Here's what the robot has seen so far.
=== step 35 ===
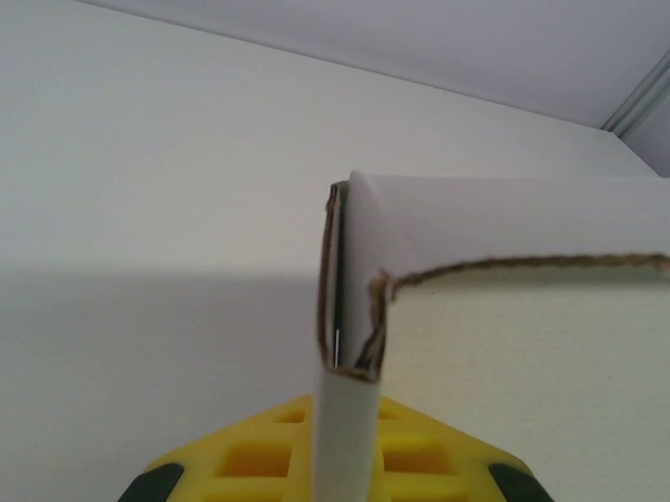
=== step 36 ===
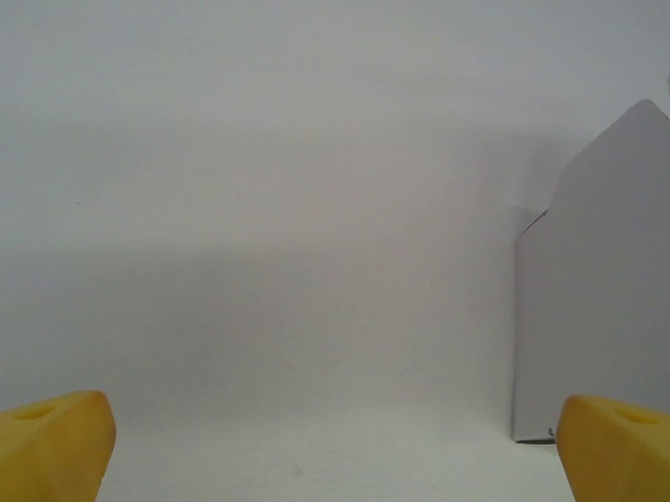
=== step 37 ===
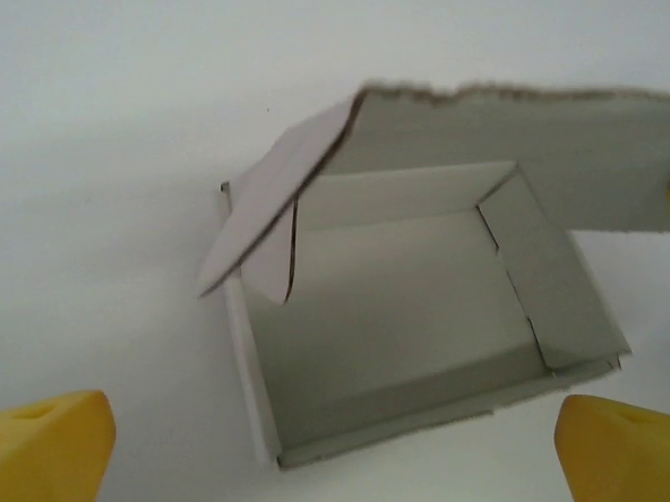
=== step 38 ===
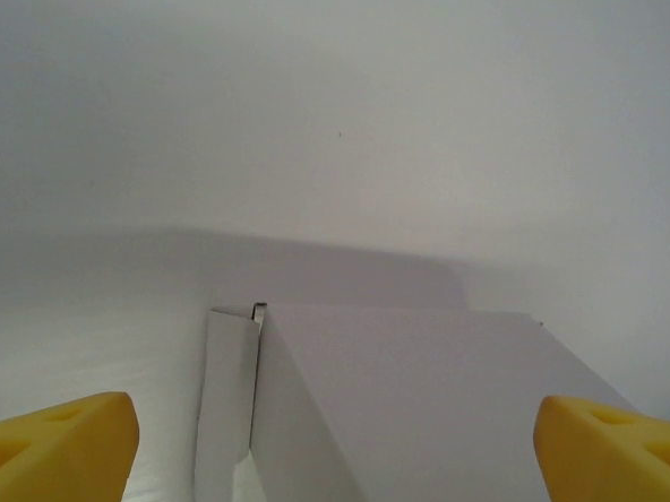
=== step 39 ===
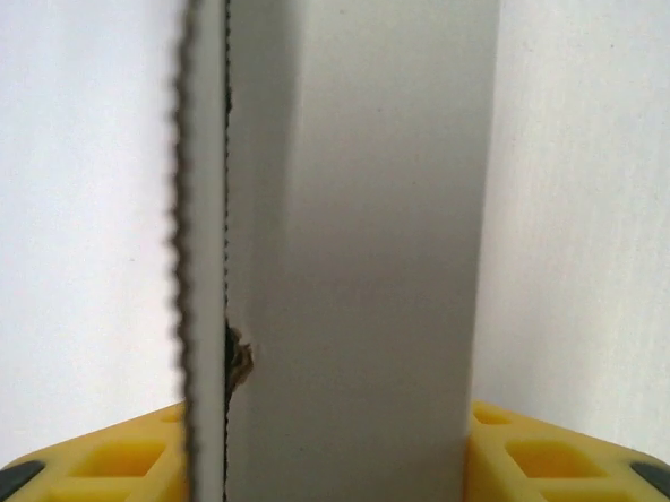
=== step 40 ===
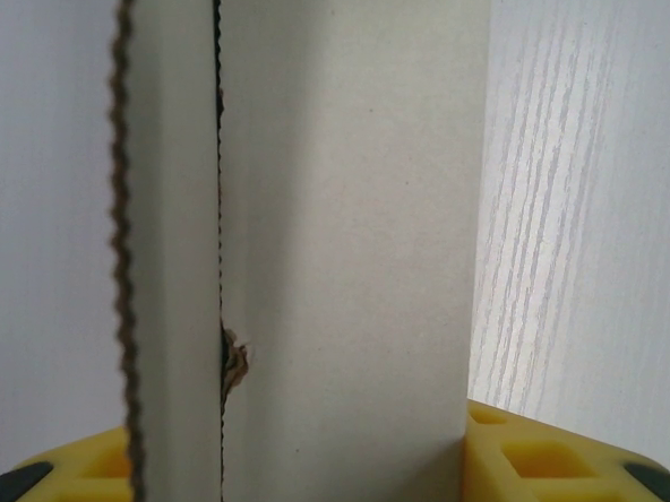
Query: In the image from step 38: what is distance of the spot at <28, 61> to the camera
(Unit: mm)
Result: ~143 mm
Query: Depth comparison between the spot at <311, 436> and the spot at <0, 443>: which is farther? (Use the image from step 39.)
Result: the spot at <0, 443>
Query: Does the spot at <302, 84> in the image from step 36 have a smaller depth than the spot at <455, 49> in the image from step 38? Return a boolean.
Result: false
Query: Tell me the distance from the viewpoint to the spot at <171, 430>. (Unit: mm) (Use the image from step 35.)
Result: ~199 mm
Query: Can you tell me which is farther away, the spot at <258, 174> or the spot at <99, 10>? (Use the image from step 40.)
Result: the spot at <99, 10>
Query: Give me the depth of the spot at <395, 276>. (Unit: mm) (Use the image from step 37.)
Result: ~224 mm
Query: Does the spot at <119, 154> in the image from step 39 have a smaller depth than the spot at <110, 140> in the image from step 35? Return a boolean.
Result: true
